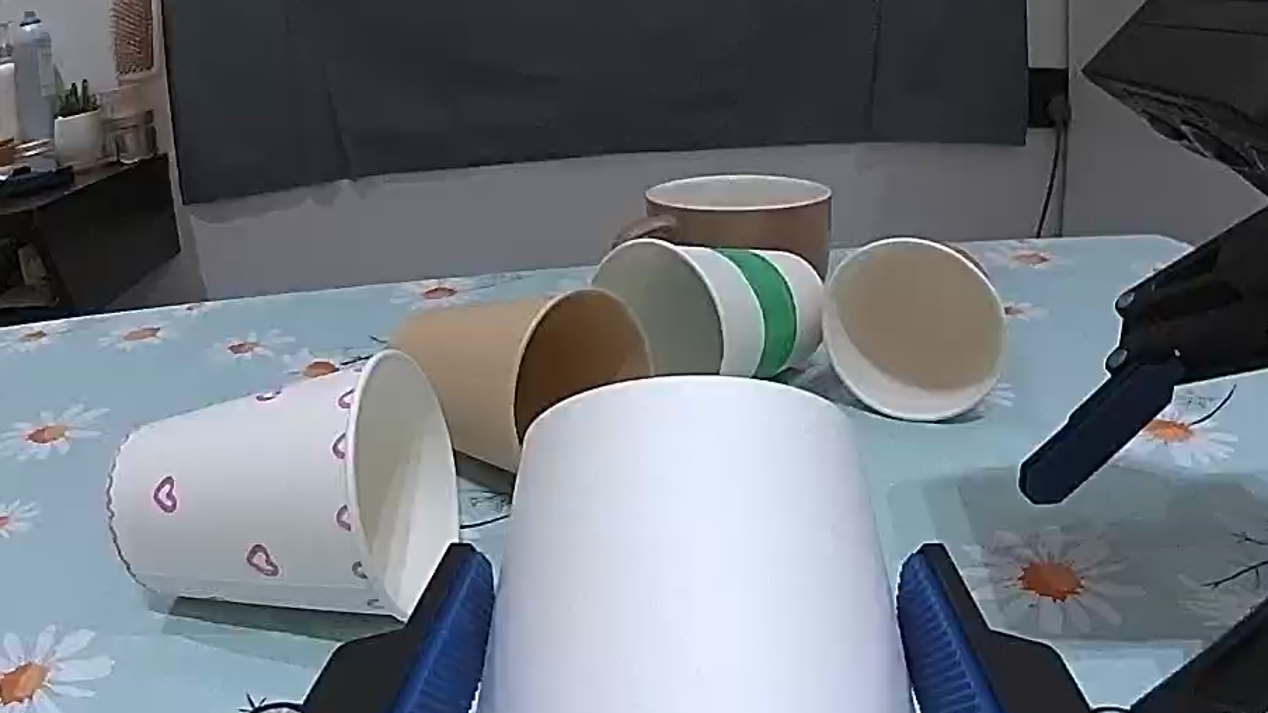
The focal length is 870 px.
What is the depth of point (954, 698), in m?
0.091
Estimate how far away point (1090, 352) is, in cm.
40.8
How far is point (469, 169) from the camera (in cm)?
103.2
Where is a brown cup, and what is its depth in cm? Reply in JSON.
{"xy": [766, 214], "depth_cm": 41.1}
